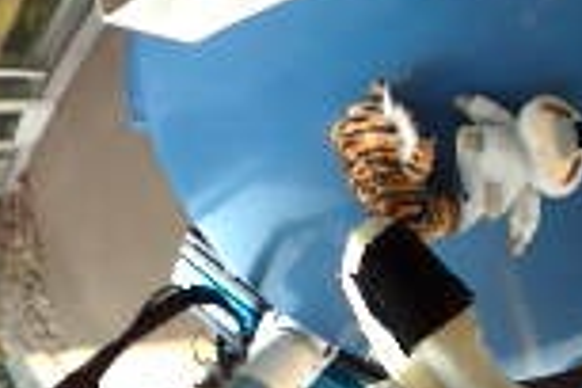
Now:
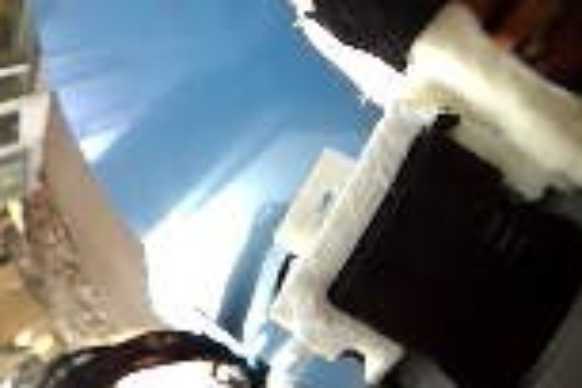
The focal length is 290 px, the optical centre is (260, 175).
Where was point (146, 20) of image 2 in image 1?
[248, 123]
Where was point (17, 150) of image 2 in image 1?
[7, 148]
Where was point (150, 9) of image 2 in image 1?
[252, 119]
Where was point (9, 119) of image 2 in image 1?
[3, 119]
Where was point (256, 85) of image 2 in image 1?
[296, 164]
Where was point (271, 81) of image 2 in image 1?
[302, 164]
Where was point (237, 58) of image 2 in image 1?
[290, 153]
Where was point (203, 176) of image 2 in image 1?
[262, 195]
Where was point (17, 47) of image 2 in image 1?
[35, 52]
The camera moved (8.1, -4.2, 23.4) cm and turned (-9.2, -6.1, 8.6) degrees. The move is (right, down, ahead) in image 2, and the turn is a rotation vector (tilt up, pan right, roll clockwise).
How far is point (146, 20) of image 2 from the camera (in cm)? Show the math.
In image 1: (248, 123)
Lens distortion: too large to triangulate
Depth ≈ 16.1 cm
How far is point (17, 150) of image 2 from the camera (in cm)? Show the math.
In image 1: (7, 148)
Lens distortion: too large to triangulate
Depth ≈ 264.8 cm
